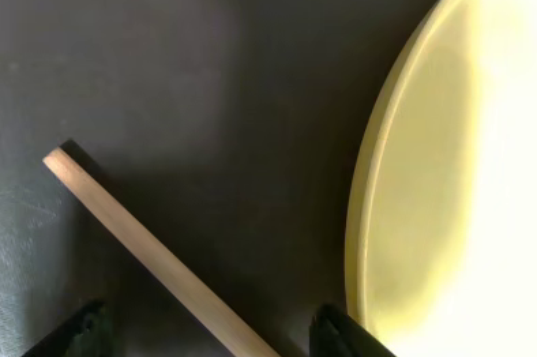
Moving the yellow plate at <511, 168> which way, left or right, would make it less off-centre in the picture? left
Would the NumPy slice img[:, :img.shape[1] // 2] include the wooden chopstick at <156, 260>? yes
